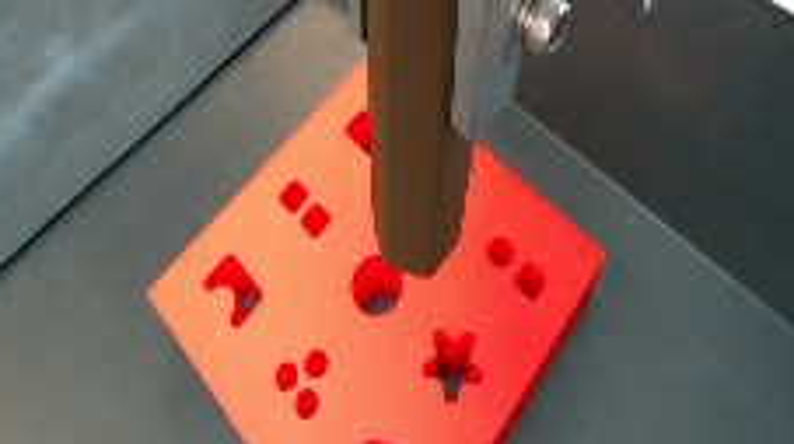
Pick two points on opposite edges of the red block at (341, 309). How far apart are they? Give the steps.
Actual span: about 23.0 cm
Edges: (226, 208), (495, 443)
Span in the image = sqrt((495 - 226)^2 + (443 - 208)^2) = 357 px
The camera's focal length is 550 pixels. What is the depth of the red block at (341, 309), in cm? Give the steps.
Depth = focal length * actual span / span in the image = 550 * 23.0 / 357 = 35.4 cm
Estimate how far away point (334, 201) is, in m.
0.410
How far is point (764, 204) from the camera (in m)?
0.366
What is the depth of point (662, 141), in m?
0.402
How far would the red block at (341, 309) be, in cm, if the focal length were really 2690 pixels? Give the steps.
Depth = focal length * actual span / span in the image = 2690 * 23.0 / 357 = 173.3 cm
